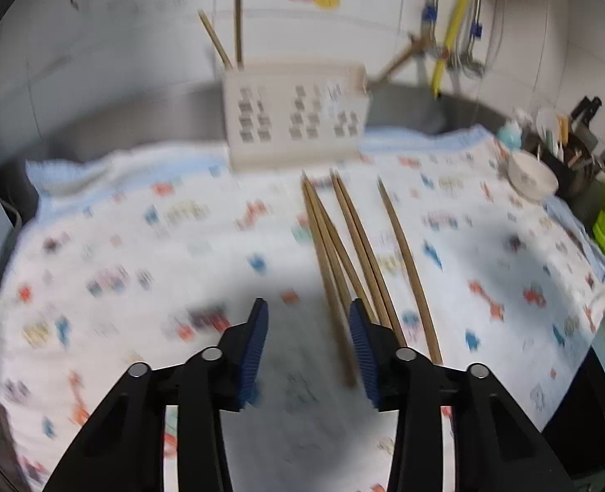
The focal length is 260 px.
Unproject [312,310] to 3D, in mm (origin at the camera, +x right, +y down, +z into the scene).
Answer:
(7, 50, 191)

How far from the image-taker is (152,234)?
0.767 feet

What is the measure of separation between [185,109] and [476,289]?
425 millimetres

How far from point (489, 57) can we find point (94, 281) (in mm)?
886

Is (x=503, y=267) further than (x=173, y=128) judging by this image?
No

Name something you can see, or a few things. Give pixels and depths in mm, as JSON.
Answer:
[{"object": "cream utensil holder", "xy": [294, 118], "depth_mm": 281}, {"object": "patterned cloth", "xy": [141, 242], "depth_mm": 226}]

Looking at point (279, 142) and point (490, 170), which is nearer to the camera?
point (279, 142)

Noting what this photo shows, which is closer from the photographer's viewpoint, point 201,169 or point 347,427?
point 347,427

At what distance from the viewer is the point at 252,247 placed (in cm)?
23.2

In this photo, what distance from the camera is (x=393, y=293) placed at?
0.205 m

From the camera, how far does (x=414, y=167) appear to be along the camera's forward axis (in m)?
0.369

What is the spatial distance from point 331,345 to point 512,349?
0.569 feet

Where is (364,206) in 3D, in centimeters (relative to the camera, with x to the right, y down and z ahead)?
(7.1, -4.5, 28.4)

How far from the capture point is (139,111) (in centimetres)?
27.3

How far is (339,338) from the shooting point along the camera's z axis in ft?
0.577

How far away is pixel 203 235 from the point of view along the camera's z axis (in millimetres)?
238

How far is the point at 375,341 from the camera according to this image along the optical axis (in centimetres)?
8.7

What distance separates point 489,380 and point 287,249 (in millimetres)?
195
